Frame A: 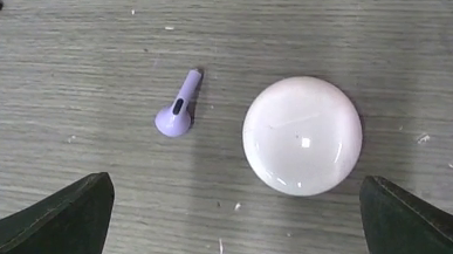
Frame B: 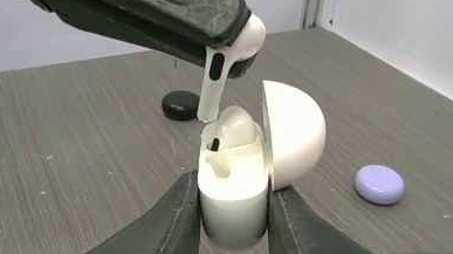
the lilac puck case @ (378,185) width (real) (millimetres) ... 48
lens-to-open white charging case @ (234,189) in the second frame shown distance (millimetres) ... 126
